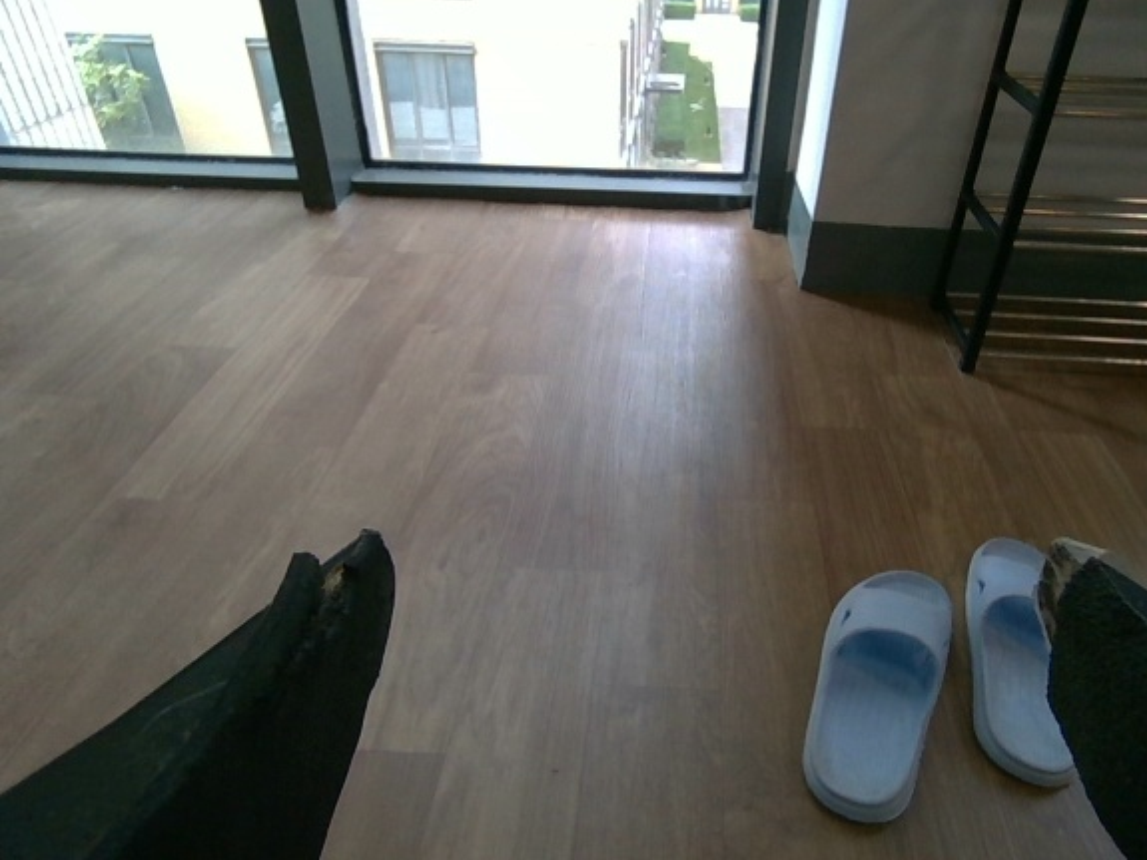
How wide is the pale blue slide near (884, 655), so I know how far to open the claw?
The estimated width of the pale blue slide near (884, 655) is 89 millimeters.
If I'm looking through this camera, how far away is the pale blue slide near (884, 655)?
The range from the camera to the pale blue slide near (884, 655) is 644 millimeters.
